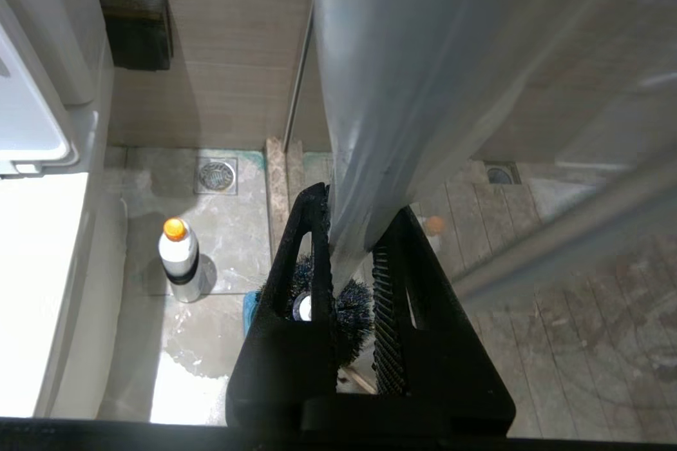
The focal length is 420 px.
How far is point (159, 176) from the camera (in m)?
0.970
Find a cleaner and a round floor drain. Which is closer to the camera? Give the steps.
Cleaner: at (176, 242), depth ≈ 64.5 cm
Round floor drain: at (217, 176), depth ≈ 99.5 cm
Compare the depths: 64.5 < 99.5
Answer: cleaner
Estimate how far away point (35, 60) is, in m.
0.375
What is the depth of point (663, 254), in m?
1.094
